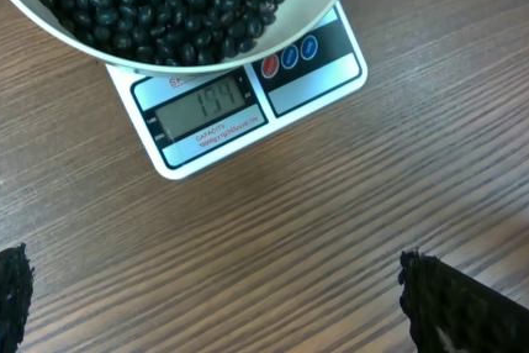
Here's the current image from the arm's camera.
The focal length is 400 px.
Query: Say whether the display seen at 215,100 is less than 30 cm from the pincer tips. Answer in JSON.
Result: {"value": true}
